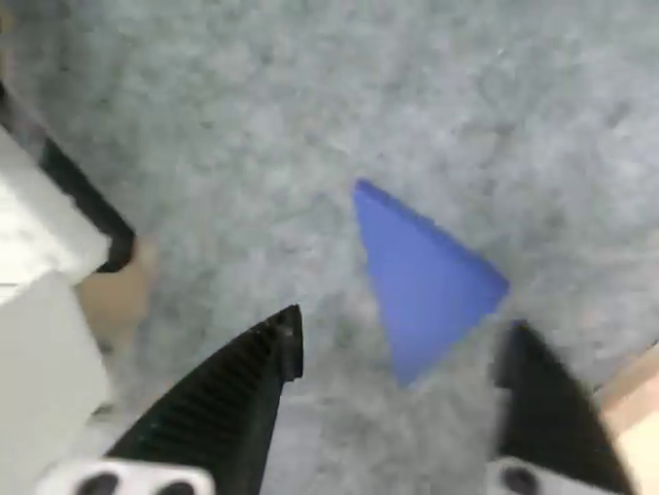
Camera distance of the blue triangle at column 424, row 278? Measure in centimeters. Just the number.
14.2

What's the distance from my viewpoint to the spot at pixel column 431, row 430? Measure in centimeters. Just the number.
16.9

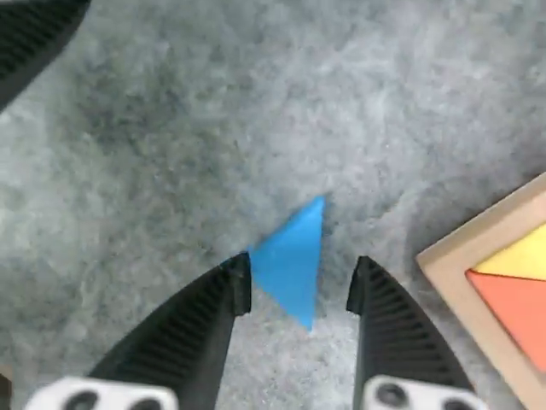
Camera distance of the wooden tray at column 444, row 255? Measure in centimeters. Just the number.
12.6

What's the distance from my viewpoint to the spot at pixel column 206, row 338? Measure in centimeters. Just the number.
9.1

